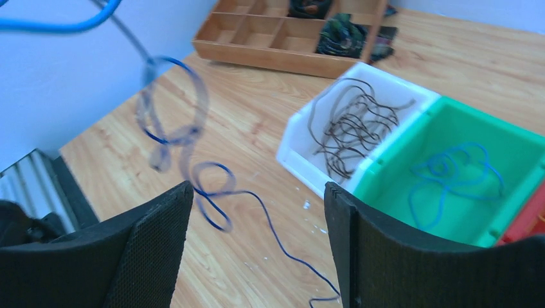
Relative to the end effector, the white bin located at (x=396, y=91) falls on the right.
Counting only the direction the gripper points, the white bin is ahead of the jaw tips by 22 centimetres.
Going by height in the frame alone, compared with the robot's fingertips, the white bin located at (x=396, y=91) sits higher.
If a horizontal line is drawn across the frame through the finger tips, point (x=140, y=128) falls above it.
